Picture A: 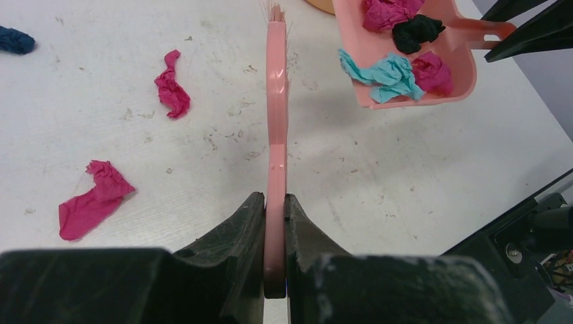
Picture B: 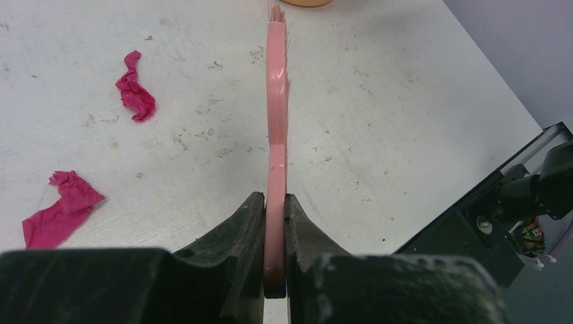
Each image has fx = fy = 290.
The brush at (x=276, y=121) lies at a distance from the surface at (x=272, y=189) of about 3 cm.
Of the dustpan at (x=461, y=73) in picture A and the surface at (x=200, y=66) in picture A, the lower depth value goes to the dustpan at (x=461, y=73) in picture A.
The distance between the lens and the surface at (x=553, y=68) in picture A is 61 cm.
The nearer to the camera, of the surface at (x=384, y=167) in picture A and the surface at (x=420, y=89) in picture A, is the surface at (x=420, y=89) in picture A.
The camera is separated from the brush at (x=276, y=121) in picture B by 15 cm.
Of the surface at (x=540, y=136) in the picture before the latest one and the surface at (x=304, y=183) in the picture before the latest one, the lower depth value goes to the surface at (x=304, y=183) in the picture before the latest one.
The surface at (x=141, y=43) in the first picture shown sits 39 cm from the camera.
